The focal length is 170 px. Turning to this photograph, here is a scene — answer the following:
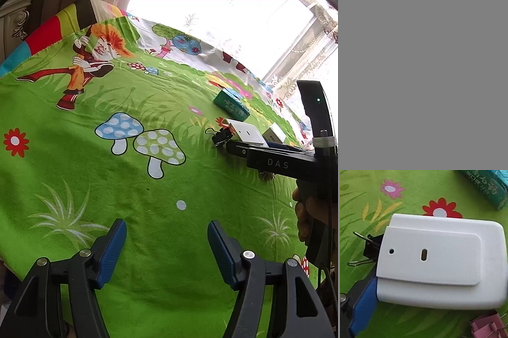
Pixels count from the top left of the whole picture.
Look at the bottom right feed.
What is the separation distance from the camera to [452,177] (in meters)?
0.15

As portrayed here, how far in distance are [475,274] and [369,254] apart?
0.245 feet

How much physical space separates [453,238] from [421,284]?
1.36 inches

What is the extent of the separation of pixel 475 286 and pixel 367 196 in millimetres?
127

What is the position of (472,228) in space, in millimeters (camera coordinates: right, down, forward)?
(33, -17, 109)

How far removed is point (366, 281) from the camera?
0.322 ft

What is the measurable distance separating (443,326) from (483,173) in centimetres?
12.6

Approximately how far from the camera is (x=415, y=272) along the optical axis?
10.1cm

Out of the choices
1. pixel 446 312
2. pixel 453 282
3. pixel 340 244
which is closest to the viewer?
pixel 453 282

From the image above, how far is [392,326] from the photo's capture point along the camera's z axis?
0.394 ft

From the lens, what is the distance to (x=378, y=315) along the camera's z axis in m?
0.12

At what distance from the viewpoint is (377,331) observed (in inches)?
4.71

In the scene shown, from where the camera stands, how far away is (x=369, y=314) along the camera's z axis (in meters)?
0.09

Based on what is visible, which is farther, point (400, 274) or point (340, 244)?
point (340, 244)

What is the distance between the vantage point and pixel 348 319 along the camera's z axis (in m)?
0.07

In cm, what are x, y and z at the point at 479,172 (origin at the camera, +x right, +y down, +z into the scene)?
(4.7, -6.8, 12.7)

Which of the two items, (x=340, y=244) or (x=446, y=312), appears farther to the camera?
(x=340, y=244)
